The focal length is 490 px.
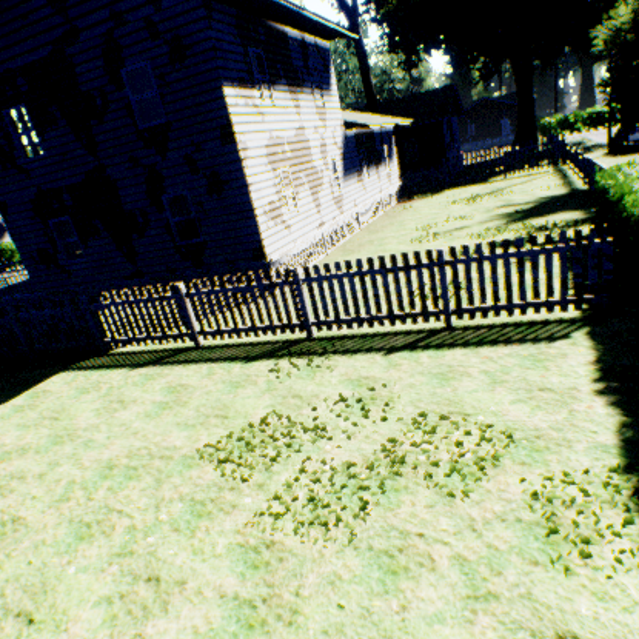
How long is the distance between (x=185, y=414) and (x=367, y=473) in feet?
13.7

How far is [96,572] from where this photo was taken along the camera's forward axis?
212 inches

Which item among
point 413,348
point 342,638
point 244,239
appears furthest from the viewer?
point 244,239

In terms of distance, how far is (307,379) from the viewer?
9.15 meters

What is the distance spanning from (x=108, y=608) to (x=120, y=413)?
5142 mm

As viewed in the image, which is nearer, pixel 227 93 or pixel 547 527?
pixel 547 527

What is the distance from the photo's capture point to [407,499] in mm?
5382

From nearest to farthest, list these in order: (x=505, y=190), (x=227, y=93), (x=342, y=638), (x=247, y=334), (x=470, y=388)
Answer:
(x=342, y=638) < (x=470, y=388) < (x=247, y=334) < (x=227, y=93) < (x=505, y=190)

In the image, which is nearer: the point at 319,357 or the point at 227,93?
the point at 319,357

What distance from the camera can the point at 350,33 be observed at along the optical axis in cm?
2126

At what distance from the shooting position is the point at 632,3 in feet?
65.2

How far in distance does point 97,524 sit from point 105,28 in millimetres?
14103

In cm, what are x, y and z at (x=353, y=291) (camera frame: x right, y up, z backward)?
(74, 54, -1069)

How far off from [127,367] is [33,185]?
949 centimetres

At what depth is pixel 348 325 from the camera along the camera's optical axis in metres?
11.0

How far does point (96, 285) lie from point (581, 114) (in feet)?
211

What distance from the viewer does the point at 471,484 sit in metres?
5.39

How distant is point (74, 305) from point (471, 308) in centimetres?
1040

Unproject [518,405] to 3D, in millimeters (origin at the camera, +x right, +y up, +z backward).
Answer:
(2787, -1232, -6729)

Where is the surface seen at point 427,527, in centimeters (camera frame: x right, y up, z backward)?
(112, -218, -491)

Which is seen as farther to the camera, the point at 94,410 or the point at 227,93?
the point at 227,93

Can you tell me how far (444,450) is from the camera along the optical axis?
6116 mm

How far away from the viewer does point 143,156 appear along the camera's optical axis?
15878mm
